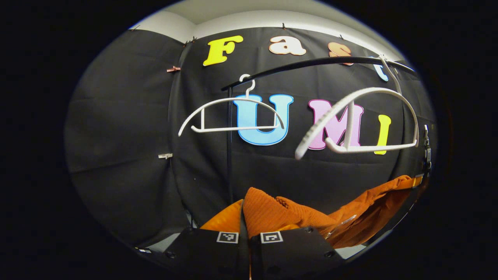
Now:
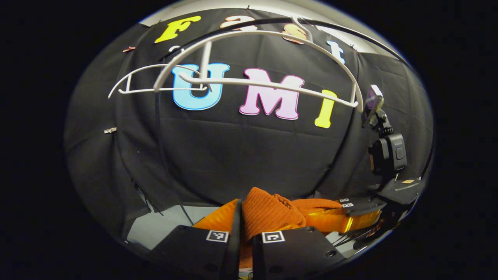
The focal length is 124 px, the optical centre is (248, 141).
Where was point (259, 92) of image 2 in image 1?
[325, 126]
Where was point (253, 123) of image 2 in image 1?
[319, 157]
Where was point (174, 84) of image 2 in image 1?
[238, 116]
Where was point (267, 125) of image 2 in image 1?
[332, 159]
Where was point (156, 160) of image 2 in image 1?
[213, 189]
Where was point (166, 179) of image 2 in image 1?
[220, 208]
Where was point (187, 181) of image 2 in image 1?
hidden
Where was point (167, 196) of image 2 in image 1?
hidden
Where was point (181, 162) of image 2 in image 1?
[242, 194]
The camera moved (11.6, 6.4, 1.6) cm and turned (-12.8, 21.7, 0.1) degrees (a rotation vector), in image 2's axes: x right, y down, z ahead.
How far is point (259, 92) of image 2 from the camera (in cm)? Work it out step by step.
In image 1: (325, 126)
Lens distortion: too large to triangulate
Estimated depth ~ 59.7 cm
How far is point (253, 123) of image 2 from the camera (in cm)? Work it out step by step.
In image 1: (319, 157)
Lens distortion: too large to triangulate
Estimated depth ~ 64.6 cm
